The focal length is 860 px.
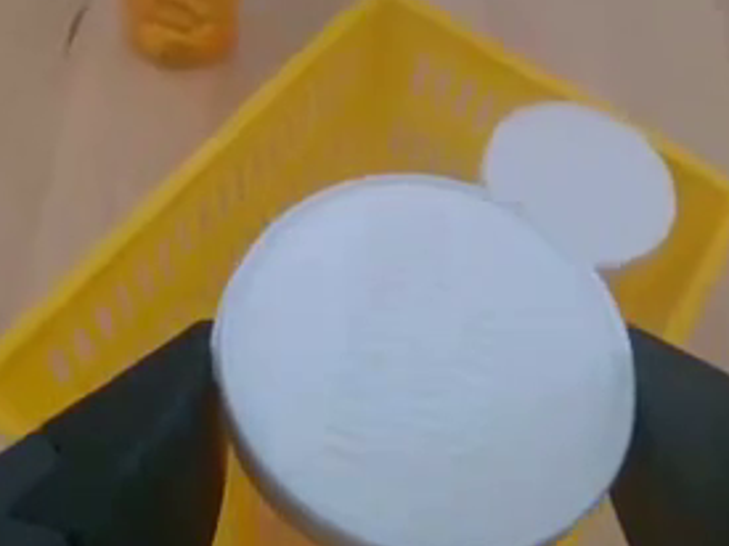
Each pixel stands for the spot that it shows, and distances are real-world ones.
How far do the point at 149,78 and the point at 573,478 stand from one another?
22.0 cm

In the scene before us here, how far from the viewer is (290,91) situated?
220 mm

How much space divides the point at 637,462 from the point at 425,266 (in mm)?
36

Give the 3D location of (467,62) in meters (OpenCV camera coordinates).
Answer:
(0.029, -0.059, 0.241)

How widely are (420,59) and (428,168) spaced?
34mm

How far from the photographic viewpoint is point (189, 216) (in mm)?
205

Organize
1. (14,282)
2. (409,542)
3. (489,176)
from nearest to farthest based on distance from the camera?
(409,542) → (489,176) → (14,282)

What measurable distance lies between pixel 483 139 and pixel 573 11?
0.106 meters

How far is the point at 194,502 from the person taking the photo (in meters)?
0.093

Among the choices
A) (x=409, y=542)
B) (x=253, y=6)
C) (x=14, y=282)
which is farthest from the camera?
(x=253, y=6)

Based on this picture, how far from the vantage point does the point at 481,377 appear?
106 millimetres

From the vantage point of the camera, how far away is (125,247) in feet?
0.629

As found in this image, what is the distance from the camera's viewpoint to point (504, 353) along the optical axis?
10.8cm

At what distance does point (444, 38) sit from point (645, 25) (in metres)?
0.124

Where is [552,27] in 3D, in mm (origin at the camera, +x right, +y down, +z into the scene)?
(69, -91, 318)

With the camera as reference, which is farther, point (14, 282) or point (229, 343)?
point (14, 282)

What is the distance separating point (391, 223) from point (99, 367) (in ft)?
0.357

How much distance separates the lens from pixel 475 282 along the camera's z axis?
0.371ft

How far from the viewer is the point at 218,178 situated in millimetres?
209

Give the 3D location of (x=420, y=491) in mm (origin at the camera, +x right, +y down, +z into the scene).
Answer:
(6, 25, 100)

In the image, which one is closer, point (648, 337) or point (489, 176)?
point (648, 337)

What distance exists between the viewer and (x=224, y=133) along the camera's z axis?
20.6 cm

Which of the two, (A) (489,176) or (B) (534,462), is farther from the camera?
(A) (489,176)
